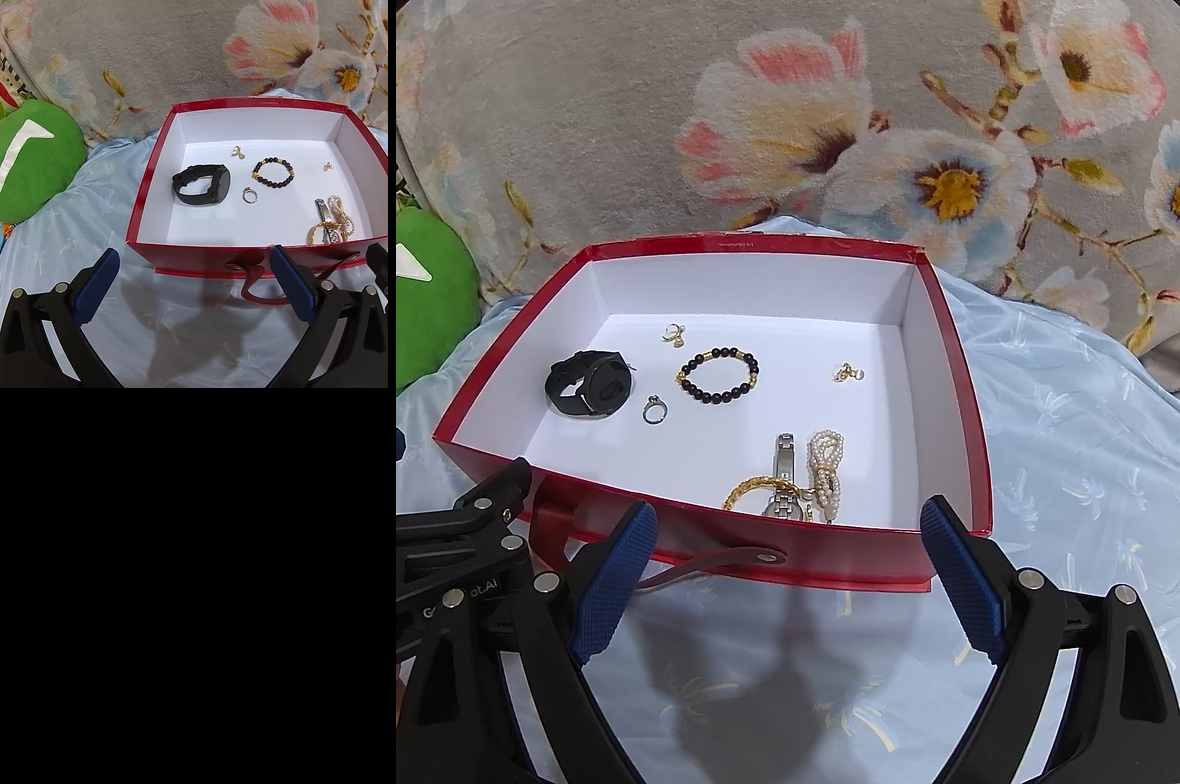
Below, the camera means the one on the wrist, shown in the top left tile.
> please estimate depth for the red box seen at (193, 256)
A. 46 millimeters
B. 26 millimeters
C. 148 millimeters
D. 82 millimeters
C.
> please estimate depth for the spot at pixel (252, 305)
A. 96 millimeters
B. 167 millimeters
B.
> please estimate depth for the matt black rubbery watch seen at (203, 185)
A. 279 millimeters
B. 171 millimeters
A.
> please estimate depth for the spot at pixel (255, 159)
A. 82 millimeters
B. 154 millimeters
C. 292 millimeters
C.
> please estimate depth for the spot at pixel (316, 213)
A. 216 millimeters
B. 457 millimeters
A.
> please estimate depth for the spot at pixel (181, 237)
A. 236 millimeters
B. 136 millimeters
A.
